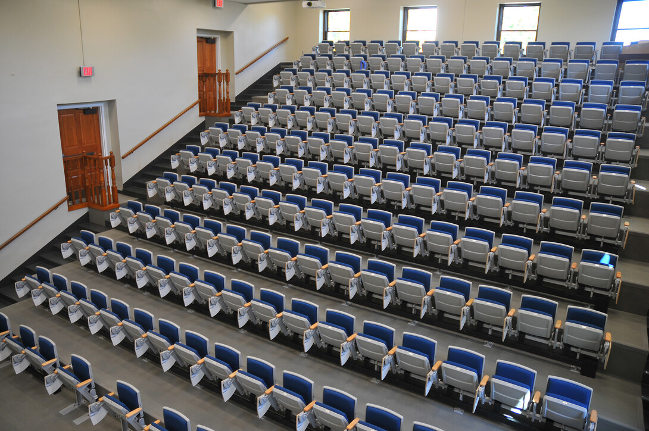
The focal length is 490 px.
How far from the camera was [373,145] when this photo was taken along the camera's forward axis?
7.04 m

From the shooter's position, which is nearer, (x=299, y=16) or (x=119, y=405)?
(x=119, y=405)

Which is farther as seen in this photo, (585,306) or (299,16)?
(299,16)

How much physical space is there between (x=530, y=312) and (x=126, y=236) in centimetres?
552

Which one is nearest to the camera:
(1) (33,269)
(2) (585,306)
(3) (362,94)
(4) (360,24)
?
(2) (585,306)

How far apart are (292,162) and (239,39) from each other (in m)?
4.62

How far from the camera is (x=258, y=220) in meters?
6.54

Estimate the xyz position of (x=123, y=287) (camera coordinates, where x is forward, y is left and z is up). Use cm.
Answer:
(597, 243, -87)

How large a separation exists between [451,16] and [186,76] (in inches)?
218

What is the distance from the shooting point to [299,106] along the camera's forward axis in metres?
9.03

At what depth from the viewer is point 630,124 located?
6.46 m

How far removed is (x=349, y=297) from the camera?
4.97 metres

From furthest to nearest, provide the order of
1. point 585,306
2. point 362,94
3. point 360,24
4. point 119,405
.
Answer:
point 360,24, point 362,94, point 585,306, point 119,405

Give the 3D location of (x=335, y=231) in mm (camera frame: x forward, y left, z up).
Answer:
(5926, -132, -197)

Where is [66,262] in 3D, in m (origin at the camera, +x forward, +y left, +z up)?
(6.76, 3.54, -0.64)

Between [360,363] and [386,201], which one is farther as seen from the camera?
[386,201]

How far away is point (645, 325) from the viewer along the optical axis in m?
4.39

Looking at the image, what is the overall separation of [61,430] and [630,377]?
15.4 feet

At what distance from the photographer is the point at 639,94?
6.91m

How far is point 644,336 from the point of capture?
4.20 metres

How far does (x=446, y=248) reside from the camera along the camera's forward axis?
508 cm

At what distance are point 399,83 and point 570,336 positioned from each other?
5.77 m

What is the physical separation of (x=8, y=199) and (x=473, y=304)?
6.06 m
